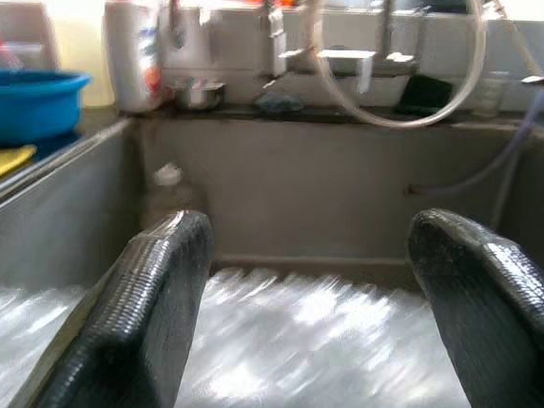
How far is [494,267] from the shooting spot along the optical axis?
0.213 feet

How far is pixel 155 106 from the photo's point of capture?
51.4cm

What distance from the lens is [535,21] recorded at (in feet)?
1.62

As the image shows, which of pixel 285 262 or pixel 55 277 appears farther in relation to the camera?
pixel 285 262

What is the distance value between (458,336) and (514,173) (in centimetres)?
53.7

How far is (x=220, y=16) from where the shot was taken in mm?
521

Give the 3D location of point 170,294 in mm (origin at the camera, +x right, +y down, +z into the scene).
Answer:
(-18, 16, 69)

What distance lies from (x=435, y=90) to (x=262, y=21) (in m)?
0.29

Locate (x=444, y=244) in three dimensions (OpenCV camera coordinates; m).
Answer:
(0.038, 0.009, 0.082)

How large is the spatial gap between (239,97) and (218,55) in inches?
2.52

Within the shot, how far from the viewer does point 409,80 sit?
0.54 m

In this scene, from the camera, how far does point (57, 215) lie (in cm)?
34.6

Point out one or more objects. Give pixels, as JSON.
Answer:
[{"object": "blue bowl", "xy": [23, 104]}, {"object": "sink", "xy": [340, 200]}]

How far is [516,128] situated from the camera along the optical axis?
1.626 feet

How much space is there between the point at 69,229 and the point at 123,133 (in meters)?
0.15

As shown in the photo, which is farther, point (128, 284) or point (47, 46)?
point (47, 46)

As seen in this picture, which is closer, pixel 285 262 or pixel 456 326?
pixel 456 326

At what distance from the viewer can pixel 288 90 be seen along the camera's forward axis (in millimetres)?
537
